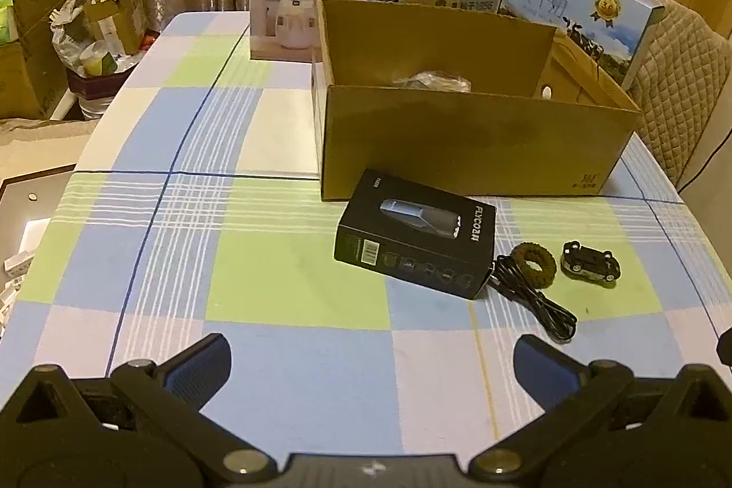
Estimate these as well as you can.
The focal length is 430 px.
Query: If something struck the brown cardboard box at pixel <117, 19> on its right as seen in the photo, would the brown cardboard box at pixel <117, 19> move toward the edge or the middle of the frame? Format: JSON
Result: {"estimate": "the edge"}
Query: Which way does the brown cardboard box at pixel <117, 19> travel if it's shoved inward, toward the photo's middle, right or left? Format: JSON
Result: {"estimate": "right"}
